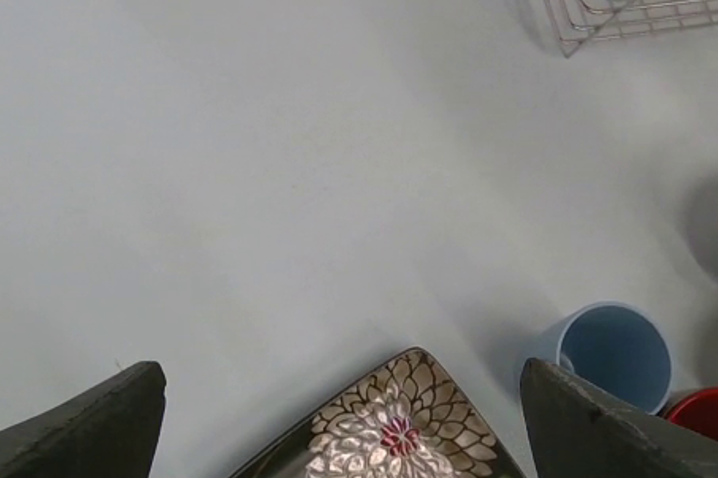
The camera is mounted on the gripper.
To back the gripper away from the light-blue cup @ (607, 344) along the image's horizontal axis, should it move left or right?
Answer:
left
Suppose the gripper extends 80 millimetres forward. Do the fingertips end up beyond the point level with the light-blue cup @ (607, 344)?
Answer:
no
